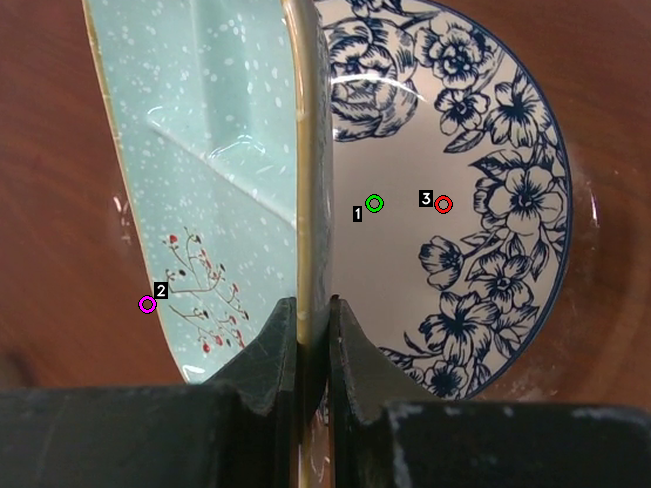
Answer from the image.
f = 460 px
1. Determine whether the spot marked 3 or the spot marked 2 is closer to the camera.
the spot marked 3
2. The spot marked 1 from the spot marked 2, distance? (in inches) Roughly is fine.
approx. 9 inches
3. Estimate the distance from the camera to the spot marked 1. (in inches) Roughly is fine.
approx. 9 inches
